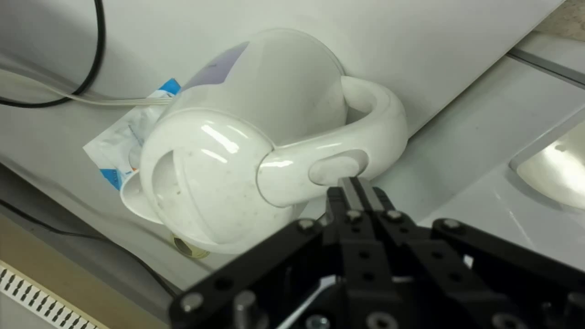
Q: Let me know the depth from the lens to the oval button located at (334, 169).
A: 19.7cm
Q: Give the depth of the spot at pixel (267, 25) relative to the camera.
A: 38.9cm
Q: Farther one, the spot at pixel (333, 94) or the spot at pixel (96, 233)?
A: the spot at pixel (96, 233)
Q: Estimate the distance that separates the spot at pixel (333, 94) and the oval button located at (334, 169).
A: 12.5cm
